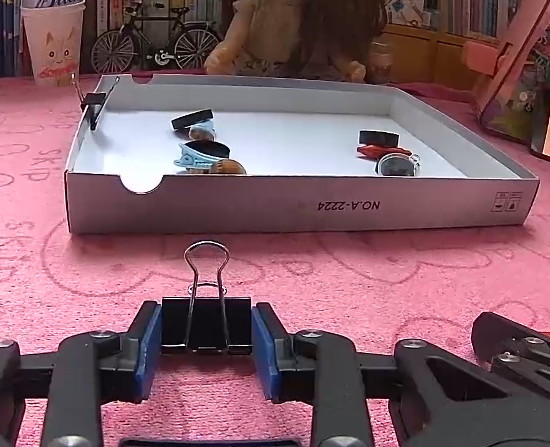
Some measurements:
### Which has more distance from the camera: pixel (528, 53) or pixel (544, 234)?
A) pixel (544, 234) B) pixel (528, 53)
B) pixel (528, 53)

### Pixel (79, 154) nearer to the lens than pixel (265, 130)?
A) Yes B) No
A) Yes

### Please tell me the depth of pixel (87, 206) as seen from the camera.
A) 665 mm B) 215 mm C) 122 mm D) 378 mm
B) 215 mm

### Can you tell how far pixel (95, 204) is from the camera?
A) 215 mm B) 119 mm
A) 215 mm

